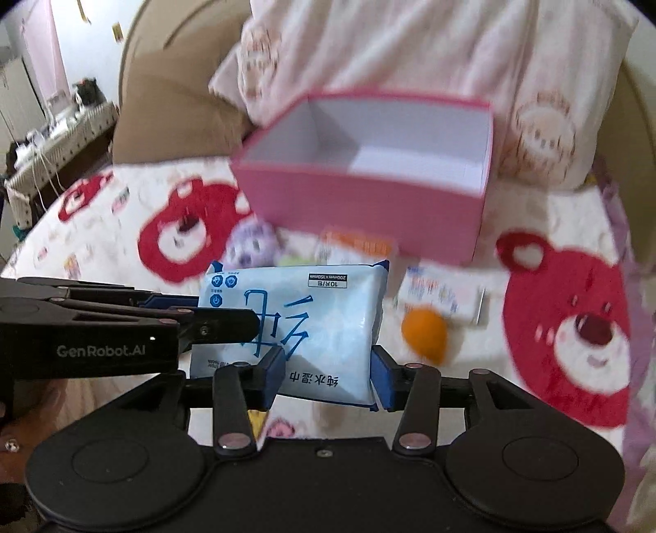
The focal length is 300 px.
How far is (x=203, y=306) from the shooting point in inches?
7.04

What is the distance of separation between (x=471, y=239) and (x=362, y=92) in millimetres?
267

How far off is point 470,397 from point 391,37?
44.7 centimetres

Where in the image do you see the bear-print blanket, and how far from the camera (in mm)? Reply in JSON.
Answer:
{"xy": [565, 327], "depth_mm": 230}

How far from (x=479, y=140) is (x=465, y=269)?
19.7 cm

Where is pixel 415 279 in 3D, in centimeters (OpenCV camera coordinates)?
(8.9, -0.7, 29.1)

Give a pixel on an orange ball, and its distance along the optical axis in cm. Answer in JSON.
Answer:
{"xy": [424, 334], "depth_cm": 24.8}

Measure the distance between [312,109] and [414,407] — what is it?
1.541 ft

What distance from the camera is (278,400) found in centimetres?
25.1

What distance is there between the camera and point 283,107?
44.2cm

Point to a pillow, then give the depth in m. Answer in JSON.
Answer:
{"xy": [409, 49], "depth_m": 0.318}

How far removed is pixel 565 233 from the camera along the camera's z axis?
285 millimetres

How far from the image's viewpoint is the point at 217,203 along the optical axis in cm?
46.3

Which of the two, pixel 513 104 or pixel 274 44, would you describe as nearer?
pixel 513 104

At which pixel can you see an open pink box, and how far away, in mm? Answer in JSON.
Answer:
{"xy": [360, 205], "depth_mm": 286}

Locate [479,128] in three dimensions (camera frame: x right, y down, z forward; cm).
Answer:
(20.5, -21.0, 32.9)

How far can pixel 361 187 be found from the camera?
26.7 centimetres

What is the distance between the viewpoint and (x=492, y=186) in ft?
1.18

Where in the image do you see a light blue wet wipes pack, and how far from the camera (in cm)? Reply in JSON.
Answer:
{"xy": [320, 324], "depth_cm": 14.7}

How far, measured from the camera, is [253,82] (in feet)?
1.41

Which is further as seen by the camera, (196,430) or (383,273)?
(196,430)

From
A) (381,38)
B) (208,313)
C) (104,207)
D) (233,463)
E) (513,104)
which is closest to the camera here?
(233,463)
